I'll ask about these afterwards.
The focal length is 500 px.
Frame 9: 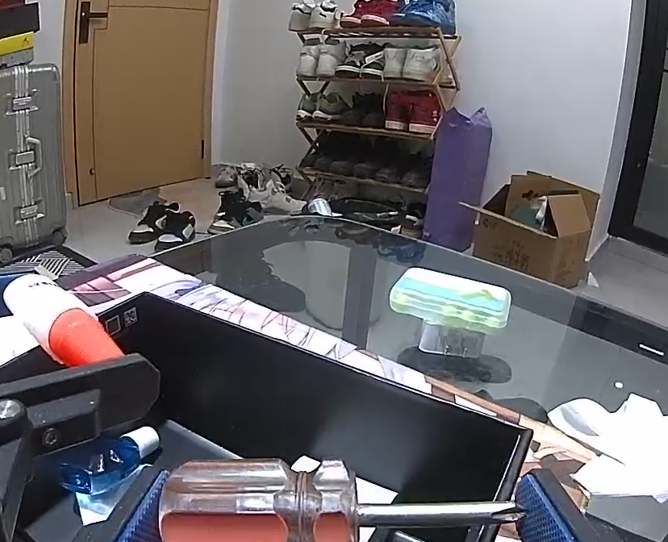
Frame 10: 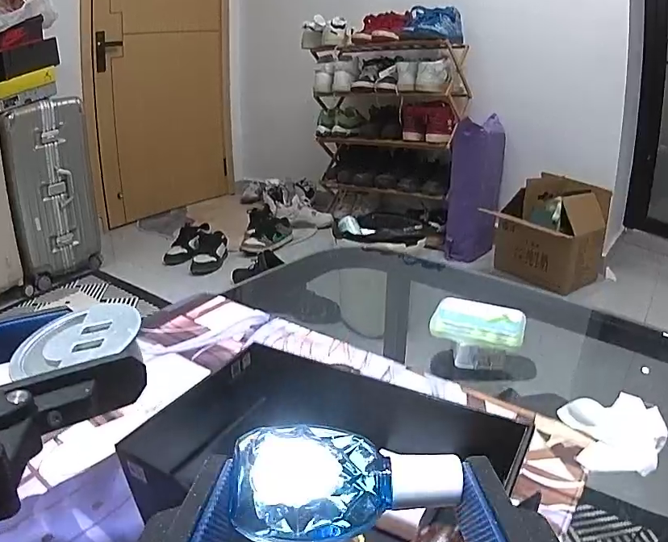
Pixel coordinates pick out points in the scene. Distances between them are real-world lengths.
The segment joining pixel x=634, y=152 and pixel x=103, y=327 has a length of 2.55 m.
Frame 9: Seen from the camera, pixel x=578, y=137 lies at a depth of 1.70 m.
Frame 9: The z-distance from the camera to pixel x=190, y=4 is 2.41 m.
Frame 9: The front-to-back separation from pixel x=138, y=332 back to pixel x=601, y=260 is 1.85 m.
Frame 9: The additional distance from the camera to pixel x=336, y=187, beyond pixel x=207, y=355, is 1.96 m.
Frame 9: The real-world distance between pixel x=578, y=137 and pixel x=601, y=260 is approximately 0.66 m.
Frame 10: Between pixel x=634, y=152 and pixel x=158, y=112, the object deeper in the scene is pixel x=158, y=112.
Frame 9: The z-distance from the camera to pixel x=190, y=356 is 0.21 m.
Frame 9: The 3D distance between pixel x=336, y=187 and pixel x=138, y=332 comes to 1.98 m.
